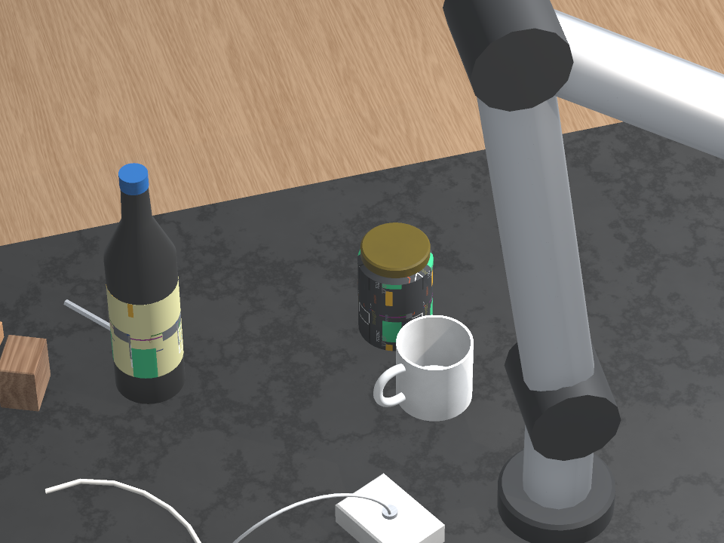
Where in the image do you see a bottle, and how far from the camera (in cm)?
(143,298), 303.2 cm

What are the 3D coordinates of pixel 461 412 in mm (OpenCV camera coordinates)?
(106, 151, 3129)

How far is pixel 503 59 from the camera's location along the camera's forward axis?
252.6cm

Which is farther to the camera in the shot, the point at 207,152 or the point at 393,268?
the point at 207,152

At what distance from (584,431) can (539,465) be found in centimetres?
8.4

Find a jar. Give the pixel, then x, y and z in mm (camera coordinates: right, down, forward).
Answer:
(393,281), at (33, 11, 3119)

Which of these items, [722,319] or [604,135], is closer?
[722,319]

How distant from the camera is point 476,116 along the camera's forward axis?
4.661m

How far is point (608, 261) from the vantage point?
3296 mm

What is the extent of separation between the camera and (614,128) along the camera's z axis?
3459 millimetres

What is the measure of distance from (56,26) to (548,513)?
2083mm

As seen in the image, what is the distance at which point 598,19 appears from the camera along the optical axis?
4.833 m

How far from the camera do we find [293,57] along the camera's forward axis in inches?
187.78

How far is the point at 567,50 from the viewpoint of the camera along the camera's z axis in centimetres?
253.5

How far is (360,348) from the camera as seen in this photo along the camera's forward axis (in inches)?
126.02

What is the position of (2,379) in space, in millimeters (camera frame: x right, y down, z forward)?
(-382, 115, 3108)

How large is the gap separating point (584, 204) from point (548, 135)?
744 millimetres

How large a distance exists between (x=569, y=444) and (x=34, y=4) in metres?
2.204

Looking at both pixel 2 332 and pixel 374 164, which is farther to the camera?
pixel 374 164
